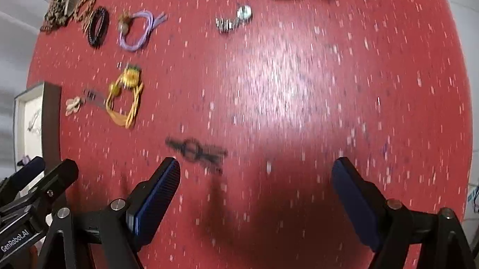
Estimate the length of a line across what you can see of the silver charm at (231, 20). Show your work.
True size ≈ 3.6 cm
Endpoints: (216, 28), (251, 11)
Size in pixels = sqrt((251 - 216)^2 + (28 - 11)^2) = 39 px
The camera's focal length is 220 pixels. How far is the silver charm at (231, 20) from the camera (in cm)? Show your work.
Distance = focal length * true size / size in pixels = 220 * 3.6 / 39 = 20.3 cm
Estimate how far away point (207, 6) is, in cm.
19.8
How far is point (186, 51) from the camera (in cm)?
19.4
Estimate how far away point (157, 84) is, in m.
0.194
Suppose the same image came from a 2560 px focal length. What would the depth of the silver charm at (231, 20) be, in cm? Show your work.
Distance = focal length * true size / size in pixels = 2560 * 3.6 / 39 = 236.3 cm
